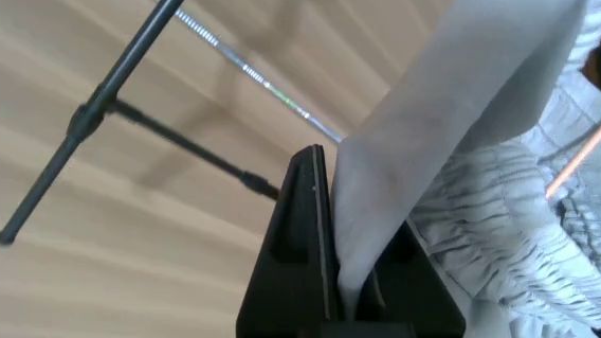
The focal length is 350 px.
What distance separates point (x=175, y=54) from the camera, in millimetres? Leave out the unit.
708
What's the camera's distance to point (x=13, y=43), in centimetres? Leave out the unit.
59.1
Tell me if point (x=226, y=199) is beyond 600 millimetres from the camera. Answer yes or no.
Yes
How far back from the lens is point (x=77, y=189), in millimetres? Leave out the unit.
799
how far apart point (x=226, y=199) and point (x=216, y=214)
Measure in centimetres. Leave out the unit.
5.9
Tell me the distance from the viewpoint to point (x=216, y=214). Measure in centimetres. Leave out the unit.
100.1
